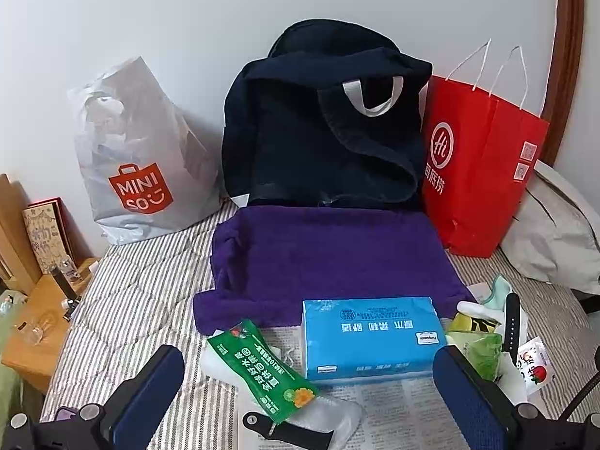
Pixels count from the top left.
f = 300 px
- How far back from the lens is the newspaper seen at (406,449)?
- 0.254 meters.
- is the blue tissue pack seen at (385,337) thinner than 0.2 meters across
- Yes.
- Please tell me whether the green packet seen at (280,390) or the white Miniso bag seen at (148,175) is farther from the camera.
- The white Miniso bag.
